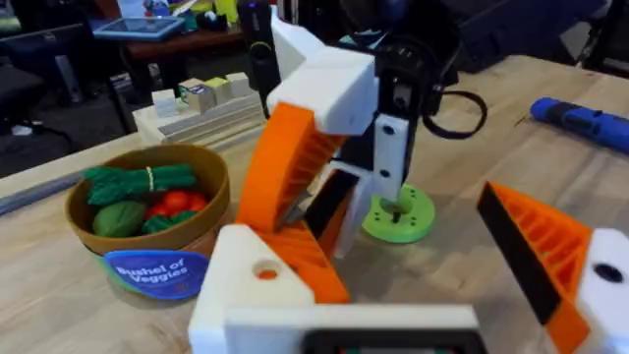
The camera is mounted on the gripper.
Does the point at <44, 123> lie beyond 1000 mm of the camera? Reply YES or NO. YES
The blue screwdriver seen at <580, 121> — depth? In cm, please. 54.1 cm
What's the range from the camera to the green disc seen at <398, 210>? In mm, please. 408 mm
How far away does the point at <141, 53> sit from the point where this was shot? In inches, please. 51.6 in
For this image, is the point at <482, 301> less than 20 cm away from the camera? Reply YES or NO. NO
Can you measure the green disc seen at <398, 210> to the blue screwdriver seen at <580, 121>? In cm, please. 35.7 cm
